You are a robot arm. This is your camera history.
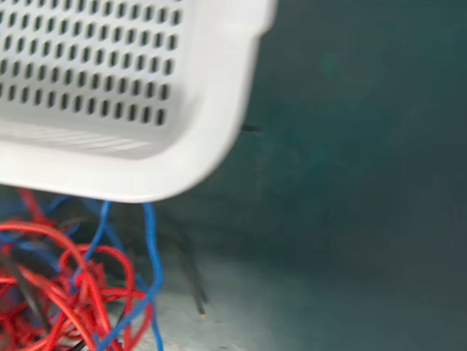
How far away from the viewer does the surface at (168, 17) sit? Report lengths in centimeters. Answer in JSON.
{"answer_cm": 21.8}
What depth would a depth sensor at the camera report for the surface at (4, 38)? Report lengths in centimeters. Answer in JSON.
{"answer_cm": 21.0}
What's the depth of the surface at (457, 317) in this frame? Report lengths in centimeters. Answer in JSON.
{"answer_cm": 20.6}
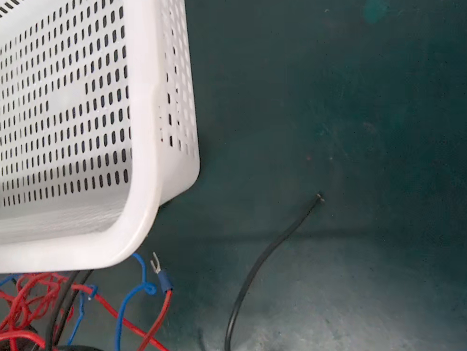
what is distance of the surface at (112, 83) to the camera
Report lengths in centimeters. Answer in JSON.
{"answer_cm": 26.4}
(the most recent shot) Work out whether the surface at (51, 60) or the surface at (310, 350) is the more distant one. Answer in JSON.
{"answer": "surface at (51, 60)"}
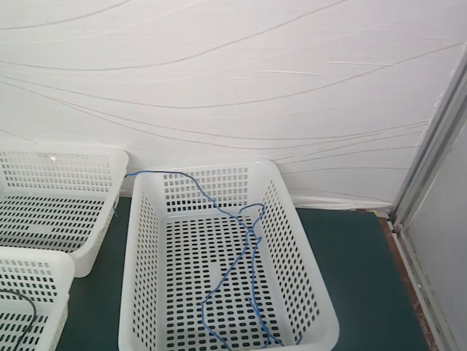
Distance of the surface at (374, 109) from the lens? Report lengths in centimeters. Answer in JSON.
{"answer_cm": 57.8}
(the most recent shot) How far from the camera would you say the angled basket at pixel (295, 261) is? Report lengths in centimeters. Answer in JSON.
{"answer_cm": 49.0}
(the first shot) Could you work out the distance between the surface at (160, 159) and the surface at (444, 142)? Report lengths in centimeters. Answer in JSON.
{"answer_cm": 19.2}
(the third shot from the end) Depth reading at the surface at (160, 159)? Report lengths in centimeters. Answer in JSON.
{"answer_cm": 10.7}
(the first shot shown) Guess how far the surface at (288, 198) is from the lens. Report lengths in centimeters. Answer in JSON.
{"answer_cm": 21.1}
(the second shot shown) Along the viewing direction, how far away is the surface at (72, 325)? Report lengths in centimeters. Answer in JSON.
{"answer_cm": 27.5}
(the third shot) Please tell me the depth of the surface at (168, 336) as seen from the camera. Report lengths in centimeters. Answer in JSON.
{"answer_cm": 45.8}
